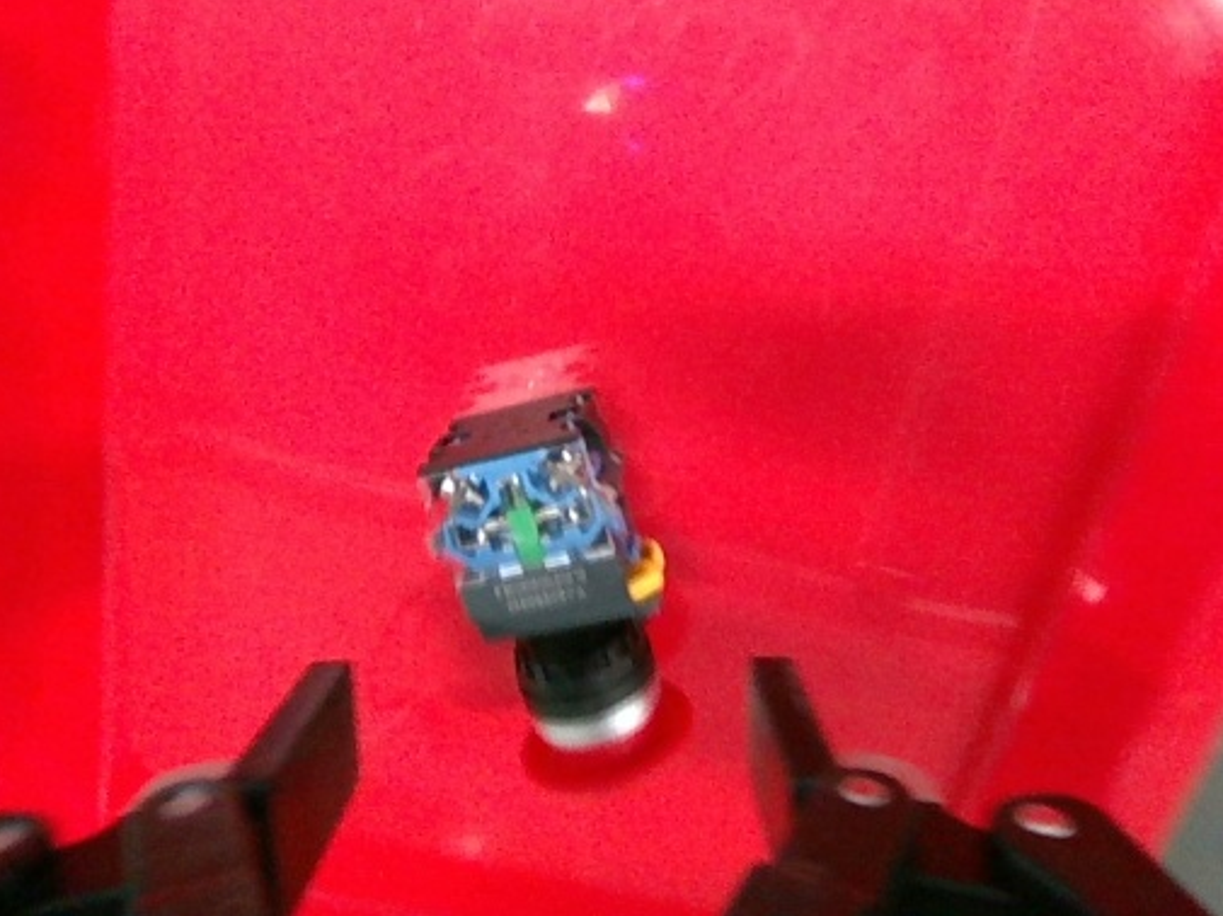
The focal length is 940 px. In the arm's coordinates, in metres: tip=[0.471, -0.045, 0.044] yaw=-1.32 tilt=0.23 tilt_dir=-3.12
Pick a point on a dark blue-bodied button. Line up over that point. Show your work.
Dark blue-bodied button: pixel (538, 551)
Going straight down, the gripper lands at: (565, 669)
Offset right in the picture ~ -0.004 m
Offset up in the picture ~ 0.026 m
Picture right, in the arm's axes = (cos(yaw), sin(yaw)) = (cos(-1.32), sin(-1.32)) = (0.248, -0.969)
Picture up, in the arm's axes = (-sin(yaw), cos(yaw)) = (0.969, 0.248)
Move = offset right * picture right + offset up * picture up = -0.004 * (0.248, -0.969) + 0.026 * (0.969, 0.248) = (0.024, 0.010) m
New position = tip + move = (0.471, -0.045) + (0.024, 0.010) = (0.495, -0.035) m
Length of the move = sqrt(0.024**2 + 0.010**2) = 0.026 m
Already lined up (within 0.02 m)? 0.026 >= 0.02, so no
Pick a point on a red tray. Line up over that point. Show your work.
Red tray: pixel (267, 158)
Going straight down, the gripper lands at: (565, 669)
Offset right in the picture ~ -0.059 m
Offset up in the picture ~ 0.097 m
Picture right, in the arm's axes = (cos(yaw), sin(yaw)) = (cos(-1.32), sin(-1.32)) = (0.248, -0.969)
Picture up, in the arm's axes = (-sin(yaw), cos(yaw)) = (0.969, 0.248)
Move = offset right * picture right + offset up * picture up = -0.059 * (0.248, -0.969) + 0.097 * (0.969, 0.248) = (0.079, 0.081) m
New position = tip + move = (0.471, -0.045) + (0.079, 0.081) = (0.550, 0.036) m
Length of the move = sqrt(0.079**2 + 0.081**2) = 0.113 m
Already lined up (within 0.02 m)? 0.113 >= 0.02, so no
